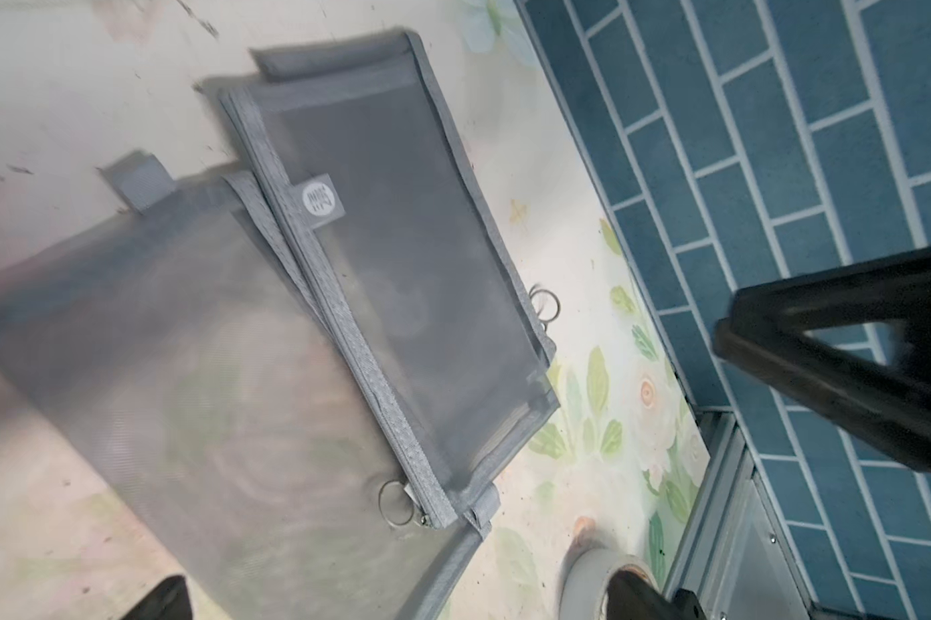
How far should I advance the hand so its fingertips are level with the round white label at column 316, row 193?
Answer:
Approx. 17.1 cm
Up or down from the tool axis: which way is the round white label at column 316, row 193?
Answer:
Up
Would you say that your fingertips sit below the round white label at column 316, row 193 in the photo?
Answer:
Yes
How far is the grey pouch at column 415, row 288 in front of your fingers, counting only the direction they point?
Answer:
Approx. 17.8 cm
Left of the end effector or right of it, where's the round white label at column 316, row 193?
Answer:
Left
